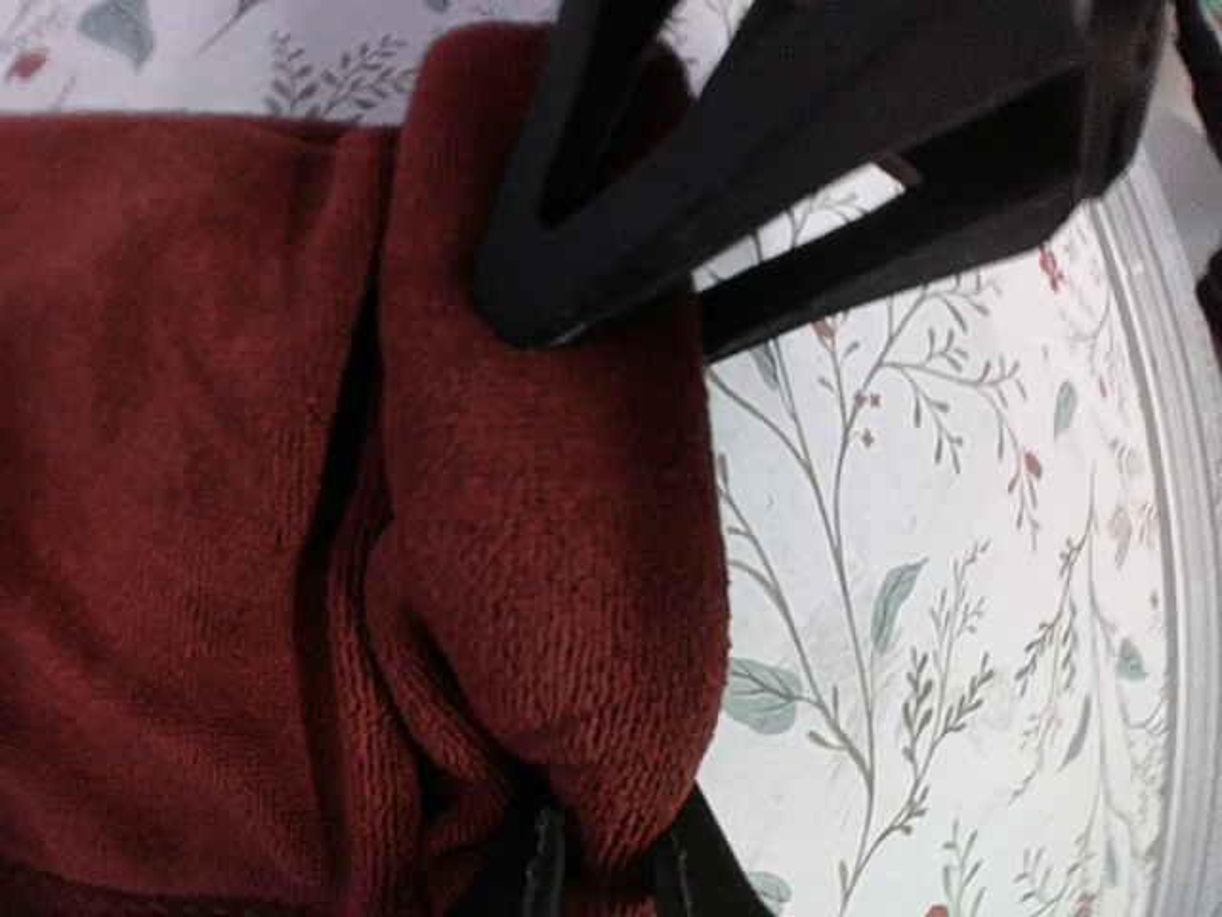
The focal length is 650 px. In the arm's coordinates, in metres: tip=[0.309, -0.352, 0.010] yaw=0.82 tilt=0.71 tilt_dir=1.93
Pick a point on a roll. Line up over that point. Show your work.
Roll: at (556, 575)
Where the gripper would land: (578, 754)
Error right in the image ≈ -0.014 m
Error up in the image ≈ 0.033 m
Image right, in the arm's axes = (cos(yaw), sin(yaw)) = (cos(0.82), sin(0.82)) = (0.682, 0.731)
Image up, in the arm's axes = (-sin(yaw), cos(yaw)) = (-0.731, 0.682)
Move = error right * image right + error up * image up = -0.014 * (0.682, 0.731) + 0.033 * (-0.731, 0.682) = (-0.034, 0.012) m
Goal = tip + move = (0.309, -0.352) + (-0.034, 0.012) = (0.275, -0.340) m
Distance to move = sqrt((-0.034)^2 + 0.012^2) = 0.036 m
Lined up to begin with (within 0.02 m)? 0.036 >= 0.02, so no
